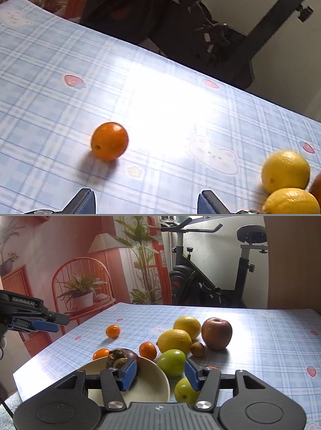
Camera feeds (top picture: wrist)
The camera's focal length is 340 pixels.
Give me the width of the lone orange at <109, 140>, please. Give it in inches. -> Around 1.4 in across.
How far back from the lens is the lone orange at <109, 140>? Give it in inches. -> I'd estimate 12.4 in.
